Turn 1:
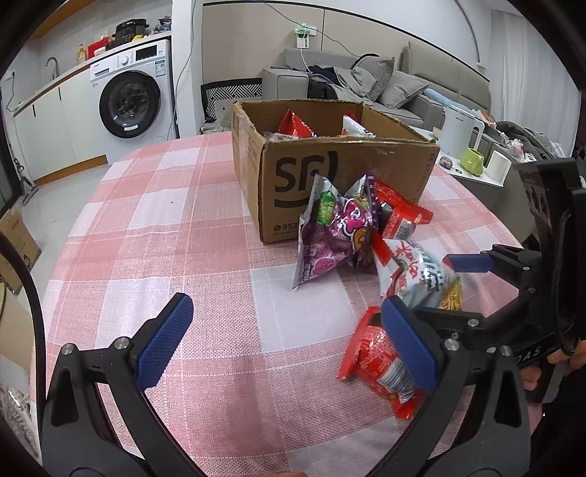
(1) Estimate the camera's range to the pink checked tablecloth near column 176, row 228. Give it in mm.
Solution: 304 millimeters
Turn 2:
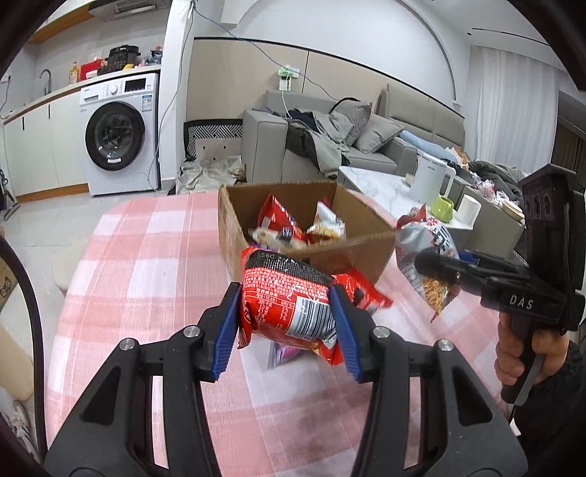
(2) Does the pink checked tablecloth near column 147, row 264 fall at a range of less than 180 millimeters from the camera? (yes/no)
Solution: No
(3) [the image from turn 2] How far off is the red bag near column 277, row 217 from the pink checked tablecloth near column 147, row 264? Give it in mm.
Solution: 285 millimeters
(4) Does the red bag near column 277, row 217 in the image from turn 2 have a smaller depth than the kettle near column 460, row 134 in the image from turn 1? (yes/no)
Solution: Yes
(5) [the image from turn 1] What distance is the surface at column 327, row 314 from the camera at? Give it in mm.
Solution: 217 millimeters
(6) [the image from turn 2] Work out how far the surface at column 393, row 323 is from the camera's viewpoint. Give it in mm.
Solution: 341 millimeters
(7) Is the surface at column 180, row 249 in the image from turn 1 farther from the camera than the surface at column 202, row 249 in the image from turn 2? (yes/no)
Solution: No
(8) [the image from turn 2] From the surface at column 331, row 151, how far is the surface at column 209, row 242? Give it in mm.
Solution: 1694 millimeters
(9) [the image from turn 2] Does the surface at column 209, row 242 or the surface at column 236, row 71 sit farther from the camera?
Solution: The surface at column 236, row 71
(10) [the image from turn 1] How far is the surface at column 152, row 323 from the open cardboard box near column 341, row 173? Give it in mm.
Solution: 222 millimeters
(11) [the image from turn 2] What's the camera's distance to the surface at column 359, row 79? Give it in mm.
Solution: 2311 millimeters
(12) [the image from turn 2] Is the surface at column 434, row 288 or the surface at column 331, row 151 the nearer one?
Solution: The surface at column 434, row 288
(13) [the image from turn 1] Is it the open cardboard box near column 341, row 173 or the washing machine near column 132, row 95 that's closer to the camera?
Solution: The open cardboard box
